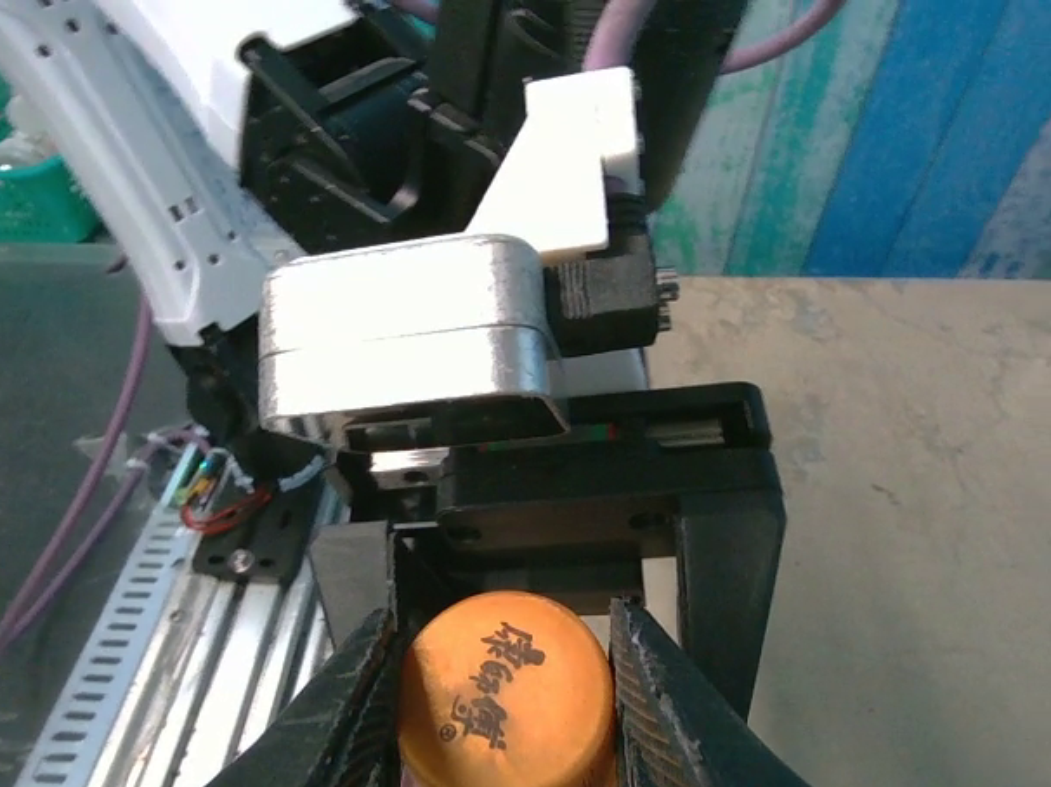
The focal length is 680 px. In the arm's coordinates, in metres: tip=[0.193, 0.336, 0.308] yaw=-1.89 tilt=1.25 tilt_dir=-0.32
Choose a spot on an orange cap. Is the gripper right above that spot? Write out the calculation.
Orange cap: pixel (502, 695)
Spot straight below the gripper: (508, 643)
Offset right in the picture ≈ -0.002 m
Offset up in the picture ≈ -0.011 m
Picture right, in the arm's axes = (cos(yaw), sin(yaw)) = (cos(-1.89), sin(-1.89)) = (-0.314, -0.949)
Picture up, in the arm's axes = (-sin(yaw), cos(yaw)) = (0.949, -0.314)
Move = offset right * picture right + offset up * picture up = -0.002 * (-0.314, -0.949) + (-0.011) * (0.949, -0.314) = (-0.010, 0.005) m
Goal = tip + move = (0.193, 0.336) + (-0.010, 0.005) = (0.183, 0.341) m
Distance to move = sqrt((-0.010)^2 + 0.005^2) = 0.011 m
Lined up (within 0.02 m)? 0.011 < 0.02, so yes
